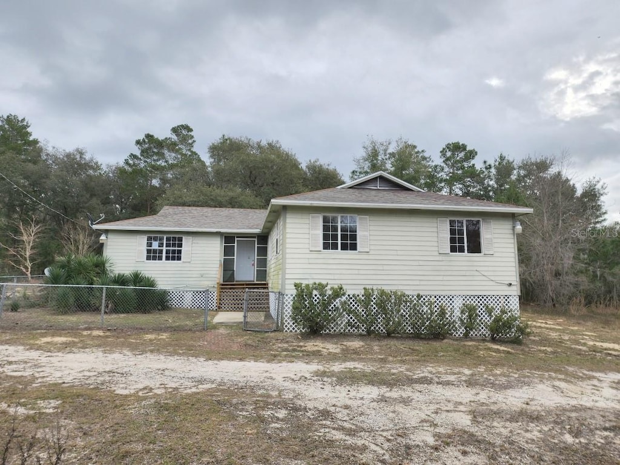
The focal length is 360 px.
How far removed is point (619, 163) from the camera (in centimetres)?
1930

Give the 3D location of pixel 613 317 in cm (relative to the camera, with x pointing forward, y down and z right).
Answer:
(1445, 344, 1226)

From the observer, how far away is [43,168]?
29797 mm

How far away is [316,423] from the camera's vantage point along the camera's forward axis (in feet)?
11.1

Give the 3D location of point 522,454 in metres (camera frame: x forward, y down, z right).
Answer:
(2.92, 1.82, 1.74)

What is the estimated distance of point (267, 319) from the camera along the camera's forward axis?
427 inches

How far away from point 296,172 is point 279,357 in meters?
26.1

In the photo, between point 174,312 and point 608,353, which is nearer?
point 608,353

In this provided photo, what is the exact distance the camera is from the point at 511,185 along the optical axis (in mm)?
22672

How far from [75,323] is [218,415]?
746cm

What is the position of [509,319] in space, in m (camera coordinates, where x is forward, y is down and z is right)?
(8.69, 2.13, 4.86)

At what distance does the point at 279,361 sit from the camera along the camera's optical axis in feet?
20.0

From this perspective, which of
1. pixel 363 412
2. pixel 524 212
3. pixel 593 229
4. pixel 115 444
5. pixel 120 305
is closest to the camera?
pixel 115 444

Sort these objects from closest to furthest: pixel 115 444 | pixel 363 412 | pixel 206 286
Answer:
pixel 115 444, pixel 363 412, pixel 206 286

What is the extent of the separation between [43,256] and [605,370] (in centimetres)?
3285

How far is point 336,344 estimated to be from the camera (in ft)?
25.6

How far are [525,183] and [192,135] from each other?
31.2m

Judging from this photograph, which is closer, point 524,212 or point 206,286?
point 524,212

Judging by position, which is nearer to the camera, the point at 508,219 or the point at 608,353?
the point at 608,353

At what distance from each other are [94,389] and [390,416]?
3390 mm

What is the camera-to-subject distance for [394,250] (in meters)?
9.76

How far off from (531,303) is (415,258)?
481 inches

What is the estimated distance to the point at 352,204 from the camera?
943 centimetres
